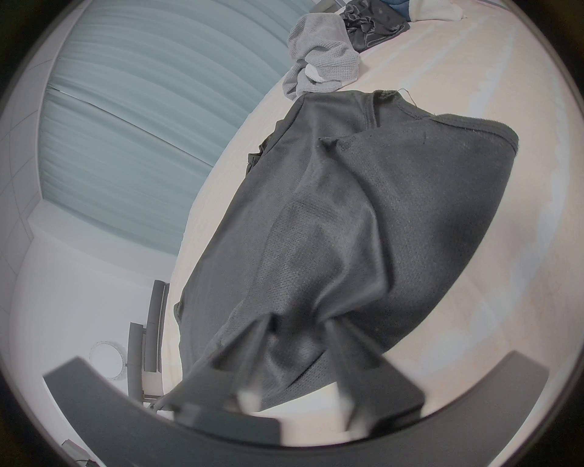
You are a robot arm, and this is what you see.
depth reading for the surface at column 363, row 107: 4.6 inches
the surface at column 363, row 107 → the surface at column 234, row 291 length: 9.5 inches
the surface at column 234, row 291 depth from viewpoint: 7.0 inches
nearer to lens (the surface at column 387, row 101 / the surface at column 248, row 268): The surface at column 387, row 101
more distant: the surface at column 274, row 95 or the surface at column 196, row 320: The surface at column 274, row 95
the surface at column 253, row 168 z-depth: 8.8 inches
